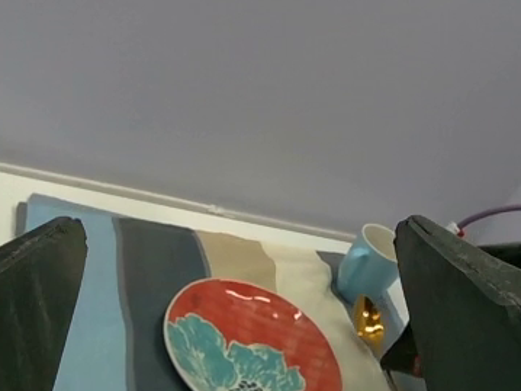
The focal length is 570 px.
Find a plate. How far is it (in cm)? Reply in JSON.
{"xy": [247, 351], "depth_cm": 64.7}
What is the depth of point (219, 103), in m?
0.81
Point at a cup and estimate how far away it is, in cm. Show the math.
Position in the image: (366, 271)
Edge pixels: (349, 301), (392, 232)
Apparent span = √((392 - 349)² + (301 - 232)²) = 81 px
Real span ≈ 12.3 cm
Distance from the camera = focal length · real span / apparent span = 570 · 12.3 / 81 = 86.6 cm
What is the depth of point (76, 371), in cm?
52.6
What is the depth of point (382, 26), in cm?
80.6
